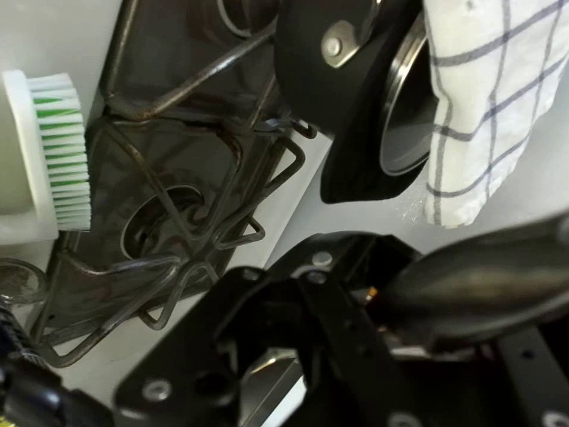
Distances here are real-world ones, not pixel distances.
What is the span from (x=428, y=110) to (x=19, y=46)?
234mm

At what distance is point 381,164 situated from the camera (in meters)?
0.287

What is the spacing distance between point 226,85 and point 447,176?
172 mm

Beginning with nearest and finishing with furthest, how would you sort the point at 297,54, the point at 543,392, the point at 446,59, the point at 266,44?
the point at 543,392 → the point at 446,59 → the point at 297,54 → the point at 266,44

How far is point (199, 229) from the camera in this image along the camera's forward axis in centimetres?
42.6

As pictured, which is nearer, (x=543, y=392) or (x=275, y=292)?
(x=543, y=392)

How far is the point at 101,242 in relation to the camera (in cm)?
34.7

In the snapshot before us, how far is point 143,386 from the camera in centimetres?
8.3

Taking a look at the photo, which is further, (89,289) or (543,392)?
(89,289)

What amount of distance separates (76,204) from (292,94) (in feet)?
0.503

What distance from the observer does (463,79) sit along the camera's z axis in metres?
0.201

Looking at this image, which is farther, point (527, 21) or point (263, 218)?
point (263, 218)

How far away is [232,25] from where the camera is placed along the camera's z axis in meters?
0.307

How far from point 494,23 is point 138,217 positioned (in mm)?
286

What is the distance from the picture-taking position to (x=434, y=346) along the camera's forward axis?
101 mm

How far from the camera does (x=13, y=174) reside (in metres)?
0.249

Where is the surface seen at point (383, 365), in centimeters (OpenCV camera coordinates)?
(1.9, 2.9, 8.3)

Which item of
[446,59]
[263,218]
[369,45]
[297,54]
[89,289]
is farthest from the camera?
[263,218]

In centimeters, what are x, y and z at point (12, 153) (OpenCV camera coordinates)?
(-15.0, -3.3, 24.3)

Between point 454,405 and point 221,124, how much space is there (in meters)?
0.303

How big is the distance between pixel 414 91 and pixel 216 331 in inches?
7.82

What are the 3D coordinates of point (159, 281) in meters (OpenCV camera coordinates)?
(-0.120, 0.066, 0.420)

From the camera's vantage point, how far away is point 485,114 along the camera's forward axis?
8.60 inches
